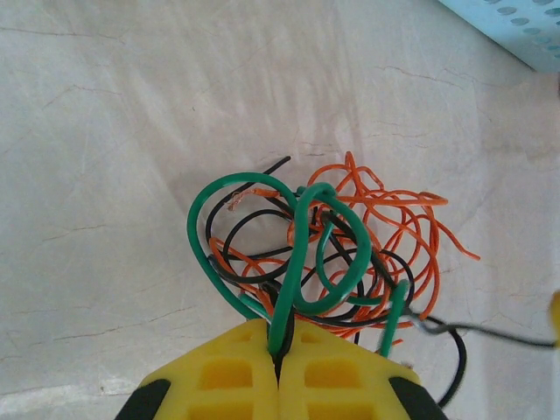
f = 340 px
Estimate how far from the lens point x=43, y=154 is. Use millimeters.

97

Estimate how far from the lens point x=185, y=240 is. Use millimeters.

121

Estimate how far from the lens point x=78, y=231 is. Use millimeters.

103

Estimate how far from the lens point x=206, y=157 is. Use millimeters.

122

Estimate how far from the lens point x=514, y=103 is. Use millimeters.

232

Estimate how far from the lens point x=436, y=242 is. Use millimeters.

190

